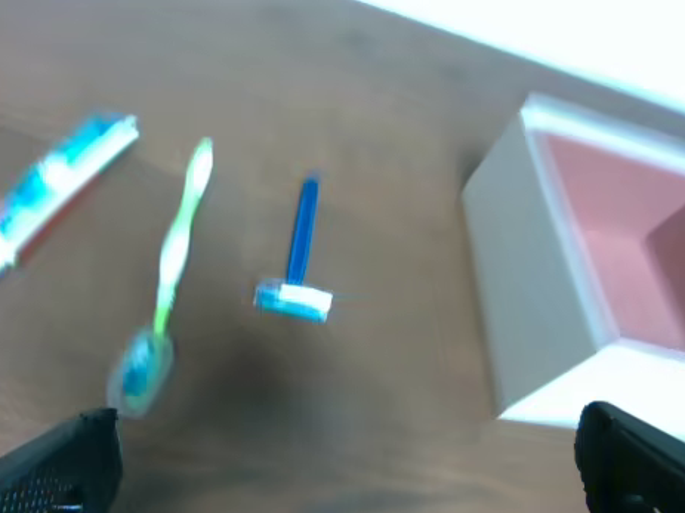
how about point [293, 19], is it farther than 30 cm from the camera
Answer yes or no.
Answer:
yes
Could you check which is nearer to the camera, point [204, 445] or point [555, 247]?
Answer:
point [204, 445]
Where along the depth axis is point [43, 207], counting from the camera?
Answer:
about 26.0 cm
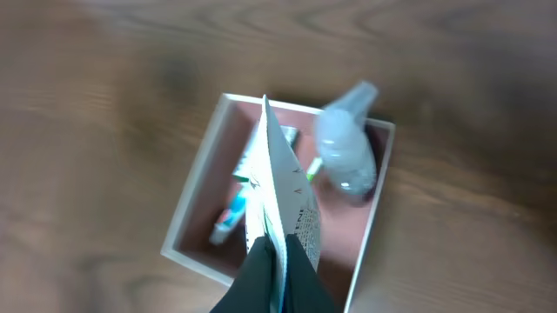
how about point [318, 129], is it farther than 12 cm from the camera
Answer yes or no.
Answer:
yes
Could you check which is nearer to the camera, point [125, 62] or point [479, 216]?
Answer:
point [479, 216]
Where along the depth axis is point [480, 189], counting from the camera?
Answer:
about 30.6 cm
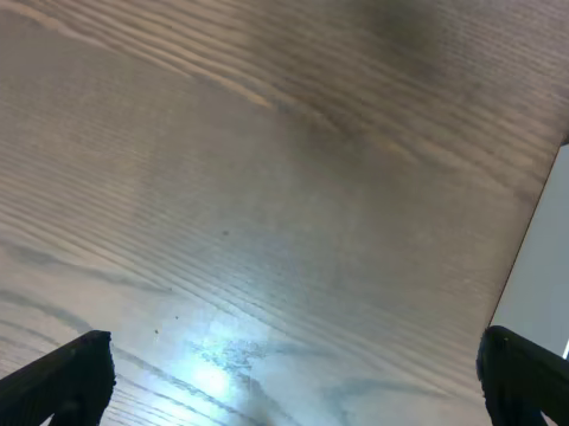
how about point [561, 347], is it farther than 12 cm from the camera
Answer yes or no.
Answer:
yes
Could you check which is nearer to the camera, point [238, 136] or point [100, 357]?
Answer:
point [100, 357]
Where along the depth axis is point [519, 295], counting from the camera?
Answer:
about 30.6 cm
